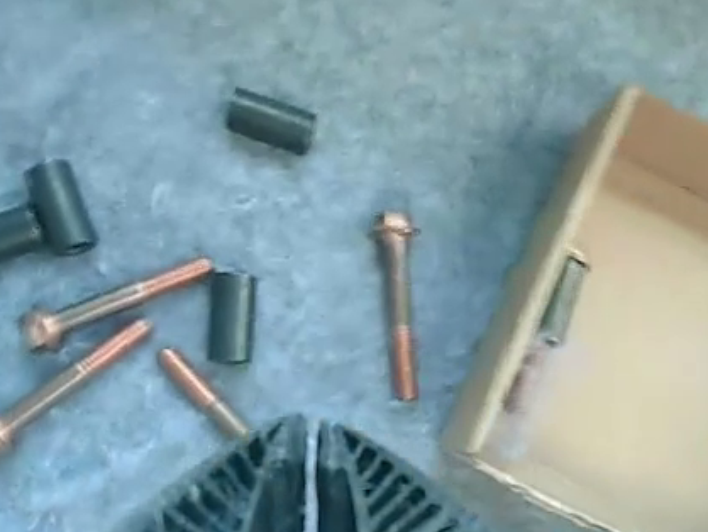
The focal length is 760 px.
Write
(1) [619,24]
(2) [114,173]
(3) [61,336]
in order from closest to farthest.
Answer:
(3) [61,336]
(2) [114,173]
(1) [619,24]

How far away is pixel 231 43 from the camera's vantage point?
32.8cm

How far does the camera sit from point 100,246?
30.5 cm

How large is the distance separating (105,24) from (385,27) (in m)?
0.117

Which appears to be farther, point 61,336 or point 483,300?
point 483,300

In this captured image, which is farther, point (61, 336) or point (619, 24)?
point (619, 24)

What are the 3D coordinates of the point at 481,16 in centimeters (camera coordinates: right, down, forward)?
(5.7, -11.1, 34.4)

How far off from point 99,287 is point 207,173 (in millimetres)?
63

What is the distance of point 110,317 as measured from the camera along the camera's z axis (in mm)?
300

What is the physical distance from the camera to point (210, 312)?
0.972 ft

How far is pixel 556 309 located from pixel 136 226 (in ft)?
0.560

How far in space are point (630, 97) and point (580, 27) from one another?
0.252 ft

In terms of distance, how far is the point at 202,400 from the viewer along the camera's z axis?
0.291 metres

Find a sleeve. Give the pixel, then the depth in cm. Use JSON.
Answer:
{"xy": [270, 122], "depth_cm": 30.7}

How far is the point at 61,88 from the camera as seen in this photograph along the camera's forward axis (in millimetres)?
315

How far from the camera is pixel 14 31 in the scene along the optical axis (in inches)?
12.51

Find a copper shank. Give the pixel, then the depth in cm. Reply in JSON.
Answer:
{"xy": [402, 312], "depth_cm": 30.5}

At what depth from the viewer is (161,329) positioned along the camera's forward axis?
0.989 feet

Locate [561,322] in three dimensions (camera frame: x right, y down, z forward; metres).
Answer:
(0.083, 0.023, 0.302)
